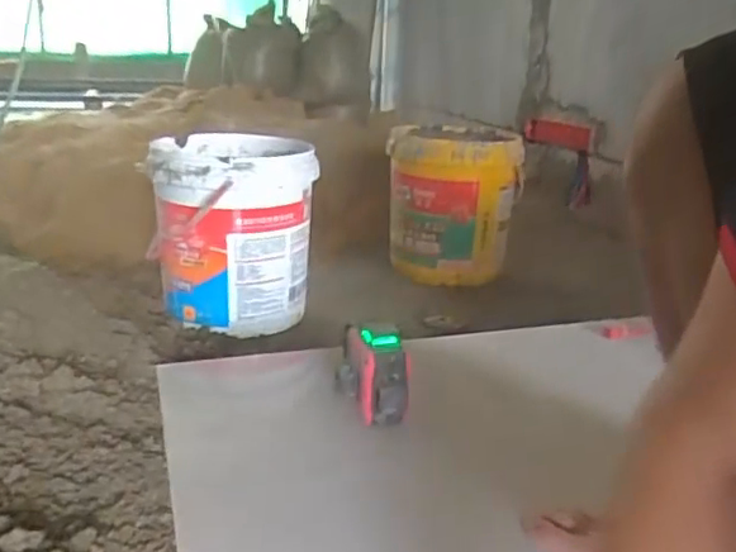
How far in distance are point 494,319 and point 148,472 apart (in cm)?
98.4

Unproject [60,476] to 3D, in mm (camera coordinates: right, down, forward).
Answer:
(-324, 211, 748)

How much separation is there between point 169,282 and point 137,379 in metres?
0.388

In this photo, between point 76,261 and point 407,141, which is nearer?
point 407,141

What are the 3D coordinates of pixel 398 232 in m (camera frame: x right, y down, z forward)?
(0.077, -0.111, 1.802)

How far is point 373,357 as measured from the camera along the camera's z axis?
841 millimetres

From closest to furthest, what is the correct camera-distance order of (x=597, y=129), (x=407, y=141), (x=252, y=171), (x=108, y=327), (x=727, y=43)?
(x=727, y=43)
(x=108, y=327)
(x=252, y=171)
(x=407, y=141)
(x=597, y=129)

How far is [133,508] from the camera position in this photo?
2.339 feet

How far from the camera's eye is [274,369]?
110.1cm

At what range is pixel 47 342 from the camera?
0.989m

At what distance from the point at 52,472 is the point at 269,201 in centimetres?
65.3

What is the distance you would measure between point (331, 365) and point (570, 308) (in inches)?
28.57

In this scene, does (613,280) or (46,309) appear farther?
(613,280)

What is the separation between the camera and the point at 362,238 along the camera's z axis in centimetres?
198.1

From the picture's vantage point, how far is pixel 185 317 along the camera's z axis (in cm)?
135.2

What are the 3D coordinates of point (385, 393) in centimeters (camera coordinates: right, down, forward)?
(2.1, 14.0, 85.0)

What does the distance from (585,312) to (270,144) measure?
80.6 centimetres

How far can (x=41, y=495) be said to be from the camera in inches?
28.25

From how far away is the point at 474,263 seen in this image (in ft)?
5.923

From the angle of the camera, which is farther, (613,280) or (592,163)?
(592,163)

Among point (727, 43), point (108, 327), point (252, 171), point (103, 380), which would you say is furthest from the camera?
point (252, 171)

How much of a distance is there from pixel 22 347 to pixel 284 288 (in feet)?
1.691

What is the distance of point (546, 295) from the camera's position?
160.3cm
